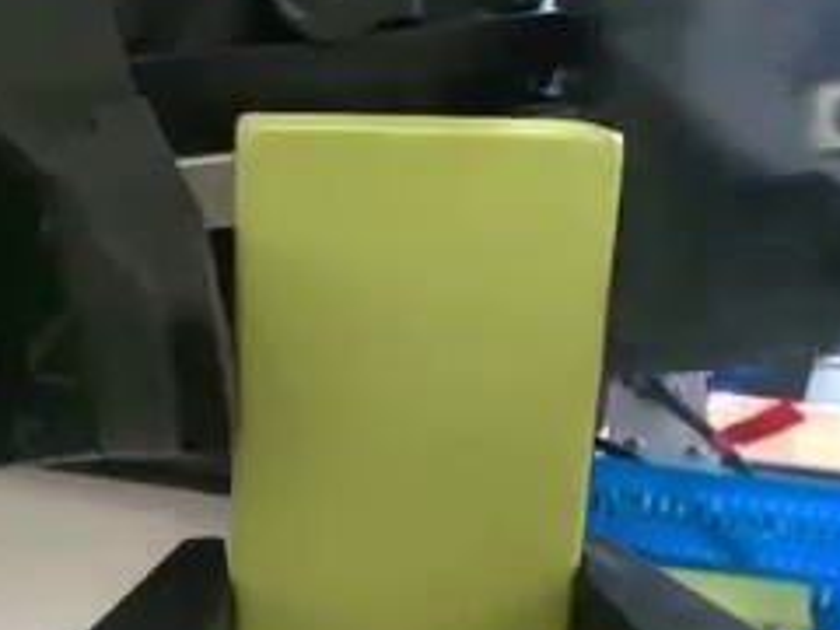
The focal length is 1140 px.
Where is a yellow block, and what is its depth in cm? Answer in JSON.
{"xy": [428, 225], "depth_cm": 8.2}
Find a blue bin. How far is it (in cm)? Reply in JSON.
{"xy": [817, 533], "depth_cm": 45.7}
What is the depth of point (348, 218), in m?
0.081
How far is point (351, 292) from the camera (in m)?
0.082
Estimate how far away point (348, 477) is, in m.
0.086
